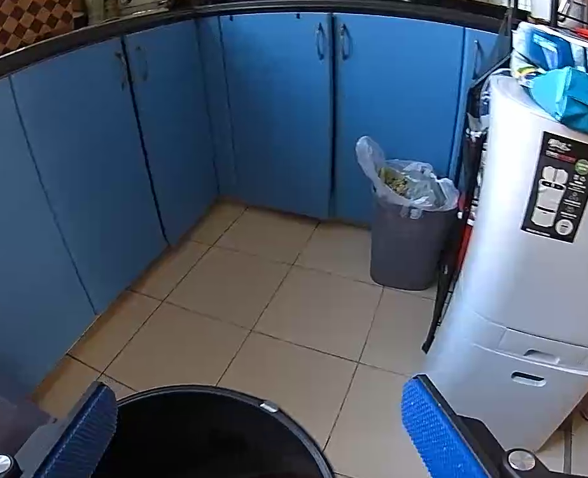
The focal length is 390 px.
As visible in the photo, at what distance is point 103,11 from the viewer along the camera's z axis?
1235mm

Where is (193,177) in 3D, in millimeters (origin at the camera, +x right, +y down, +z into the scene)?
(-346, -218, 1316)

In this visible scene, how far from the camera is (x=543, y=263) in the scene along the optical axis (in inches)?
17.66

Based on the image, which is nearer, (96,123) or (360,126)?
(96,123)

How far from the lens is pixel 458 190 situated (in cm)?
107.2

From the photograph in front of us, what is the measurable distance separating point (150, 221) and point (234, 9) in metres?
0.725

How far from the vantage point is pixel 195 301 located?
110.7 cm

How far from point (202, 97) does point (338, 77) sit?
46.9 cm

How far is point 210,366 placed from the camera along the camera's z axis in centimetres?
92.1

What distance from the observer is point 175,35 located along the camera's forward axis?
104.7 centimetres

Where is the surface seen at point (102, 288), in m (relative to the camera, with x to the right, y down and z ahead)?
(-0.535, 0.131, 0.999)

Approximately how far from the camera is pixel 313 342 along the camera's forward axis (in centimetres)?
98.8

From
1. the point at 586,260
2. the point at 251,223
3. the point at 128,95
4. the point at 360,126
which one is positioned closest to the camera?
the point at 586,260

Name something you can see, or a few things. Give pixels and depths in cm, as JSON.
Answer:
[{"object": "tiled floor", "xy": [310, 313], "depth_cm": 107.4}, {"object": "tall white appliance", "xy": [559, 275], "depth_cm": 44.6}]

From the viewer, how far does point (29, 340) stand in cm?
76.1

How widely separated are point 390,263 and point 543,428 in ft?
2.074

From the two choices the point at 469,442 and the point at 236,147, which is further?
the point at 236,147

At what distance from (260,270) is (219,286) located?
0.470 feet
